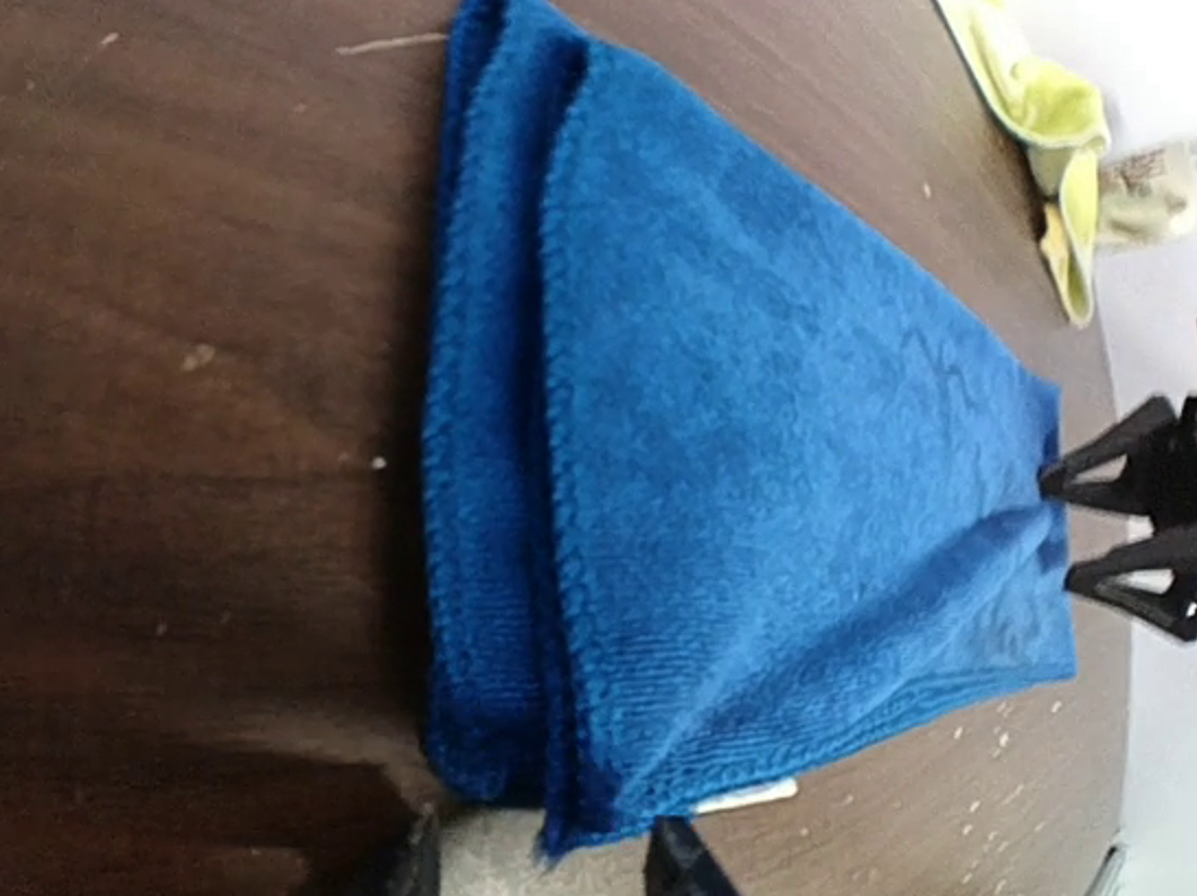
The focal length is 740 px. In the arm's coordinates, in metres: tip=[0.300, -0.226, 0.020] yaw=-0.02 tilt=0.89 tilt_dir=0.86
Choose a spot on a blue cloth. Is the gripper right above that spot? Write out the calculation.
Blue cloth: at (746, 535)
Going straight down, the gripper lands at: (495, 833)
Error right in the image ≈ 0.044 m
Error up in the image ≈ 0.048 m
Image right, in the arm's axes = (cos(yaw), sin(yaw)) = (cos(-0.02), sin(-0.02)) = (1.000, -0.020)
Image up, in the arm's axes = (-sin(yaw), cos(yaw)) = (0.020, 1.000)
Move = error right * image right + error up * image up = 0.044 * (1.000, -0.020) + 0.048 * (0.020, 1.000) = (0.045, 0.047) m
Target = tip + move = (0.300, -0.226) + (0.045, 0.047) = (0.345, -0.179) m
Distance to move = sqrt(0.045^2 + 0.047^2) = 0.065 m
Lined up (within 0.02 m)? 0.065 >= 0.02, so no
